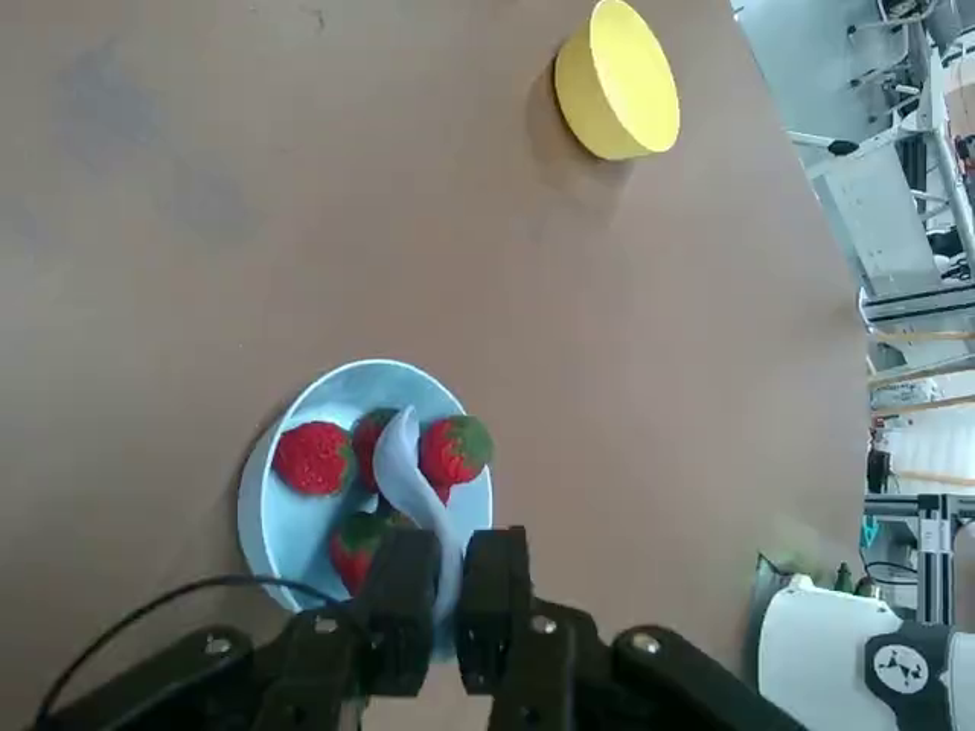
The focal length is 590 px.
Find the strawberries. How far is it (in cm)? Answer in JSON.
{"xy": [313, 457], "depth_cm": 24.5}
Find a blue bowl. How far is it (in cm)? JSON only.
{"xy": [256, 517], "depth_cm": 21.9}
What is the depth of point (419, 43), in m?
0.359
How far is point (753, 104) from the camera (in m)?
0.746
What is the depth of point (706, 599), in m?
0.508
